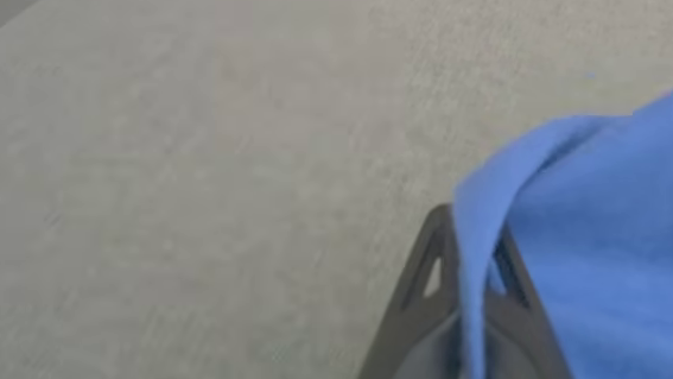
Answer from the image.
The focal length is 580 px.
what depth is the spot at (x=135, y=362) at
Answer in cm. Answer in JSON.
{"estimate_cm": 18.4}
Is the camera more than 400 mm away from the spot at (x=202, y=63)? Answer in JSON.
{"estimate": false}
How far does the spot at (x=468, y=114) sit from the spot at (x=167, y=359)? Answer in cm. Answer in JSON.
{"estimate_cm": 14.2}
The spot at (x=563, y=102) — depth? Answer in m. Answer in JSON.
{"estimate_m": 0.237}
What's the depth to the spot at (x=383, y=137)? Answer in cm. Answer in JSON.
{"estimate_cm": 23.0}
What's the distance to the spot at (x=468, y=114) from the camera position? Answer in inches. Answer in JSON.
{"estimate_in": 9.2}
